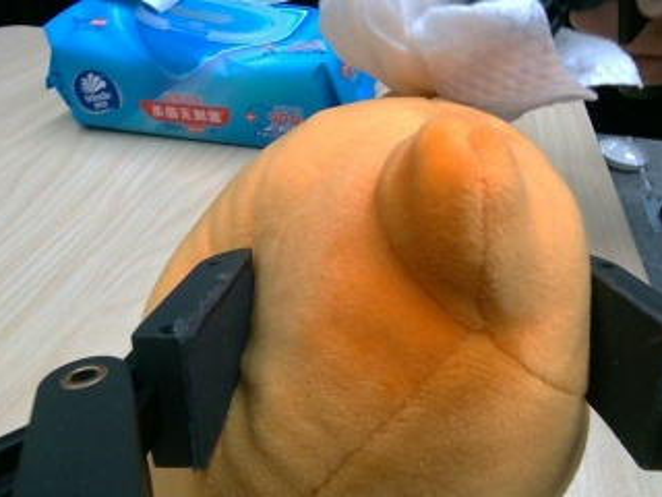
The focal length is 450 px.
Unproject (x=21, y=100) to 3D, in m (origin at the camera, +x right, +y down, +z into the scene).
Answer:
(-0.245, -0.118, 0.373)

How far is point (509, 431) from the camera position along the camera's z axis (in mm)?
67

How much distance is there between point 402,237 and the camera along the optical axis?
72 mm

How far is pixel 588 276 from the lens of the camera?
0.250ft

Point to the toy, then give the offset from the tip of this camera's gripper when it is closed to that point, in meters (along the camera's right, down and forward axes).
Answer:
[389,311], offset (-0.008, 0.003, -0.040)

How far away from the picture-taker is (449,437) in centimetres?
6.8

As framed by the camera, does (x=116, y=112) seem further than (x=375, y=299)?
Yes

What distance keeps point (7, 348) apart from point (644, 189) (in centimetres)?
159.7

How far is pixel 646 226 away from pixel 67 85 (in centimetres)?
139.5

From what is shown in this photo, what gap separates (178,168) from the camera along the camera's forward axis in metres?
0.296

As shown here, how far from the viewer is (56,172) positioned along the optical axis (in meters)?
0.295

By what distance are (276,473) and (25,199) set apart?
0.889 feet

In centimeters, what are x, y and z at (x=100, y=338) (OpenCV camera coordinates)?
(-9.9, 3.9, 20.0)

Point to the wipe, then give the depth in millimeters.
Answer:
(452, 48), 99 millimeters

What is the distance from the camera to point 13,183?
289mm

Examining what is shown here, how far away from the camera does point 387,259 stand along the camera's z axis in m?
0.074

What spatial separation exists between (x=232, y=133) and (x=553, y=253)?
0.265 metres

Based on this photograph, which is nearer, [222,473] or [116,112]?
[222,473]

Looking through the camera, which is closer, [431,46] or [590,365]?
[590,365]
